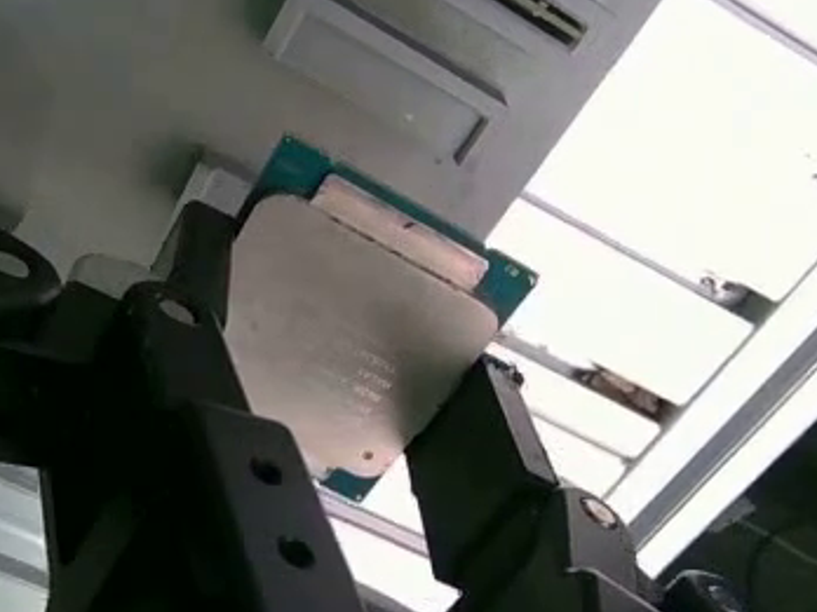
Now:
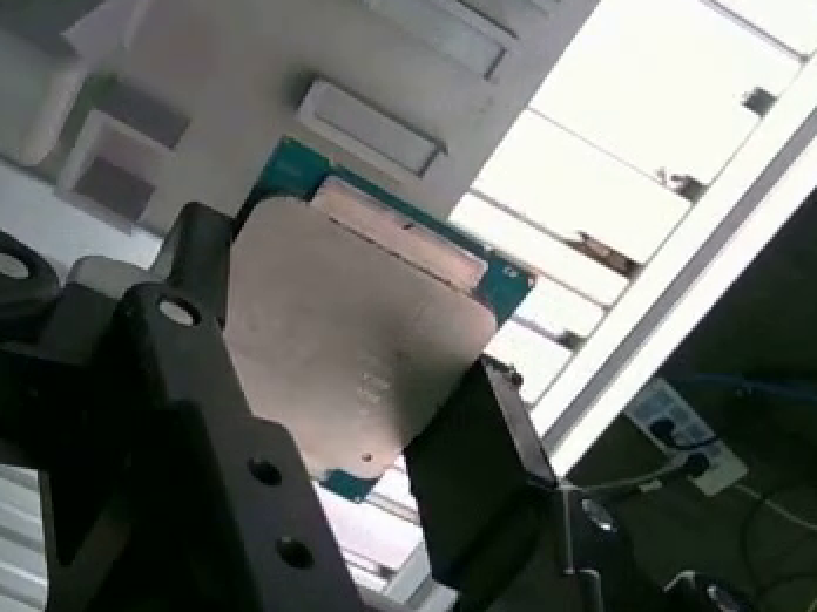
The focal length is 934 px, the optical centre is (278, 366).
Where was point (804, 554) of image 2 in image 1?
[813, 594]
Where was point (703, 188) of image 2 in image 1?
[770, 305]
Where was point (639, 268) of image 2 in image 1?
[677, 410]
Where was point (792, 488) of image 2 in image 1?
[801, 527]
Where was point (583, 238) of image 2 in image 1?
[596, 368]
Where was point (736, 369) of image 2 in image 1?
hidden
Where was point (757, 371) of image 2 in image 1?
hidden
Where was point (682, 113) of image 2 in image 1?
[745, 204]
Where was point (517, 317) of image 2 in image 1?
hidden
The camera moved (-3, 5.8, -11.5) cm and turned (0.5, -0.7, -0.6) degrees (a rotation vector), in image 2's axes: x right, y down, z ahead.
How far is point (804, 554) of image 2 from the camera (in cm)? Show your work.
Same point in image 1: (813, 594)
Lens distortion: small
With the camera's turn undone = (813, 594) rotated by (-0.5, 0.7, 0.6) degrees = (827, 610)
Shift in y = 610 - 554 = 56 px
Pixels from centre = 610 - 366 = 244 px
Depth = (focal length * move down - pixels from centre * move ahead) / shift = (934 * 5.8 - 244 * (-11.5)) / 56 = (5417.2 - (-2806)) / 56 = 8223.2 / 56 = 146.8 cm
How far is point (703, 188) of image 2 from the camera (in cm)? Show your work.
Same point in image 1: (770, 305)
Lens distortion: small
With the camera's turn undone = (770, 305) rotated by (-0.5, 0.7, 0.6) degrees = (785, 318)
Shift in y = 318 - 188 = 130 px
Pixels from centre = 318 - 366 = -48 px
Depth = (focal length * move down - pixels from centre * move ahead) / shift = (934 * 5.8 - (-48) * (-11.5)) / 130 = (5417.2 - 552) / 130 = 4865.2 / 130 = 37.4 cm
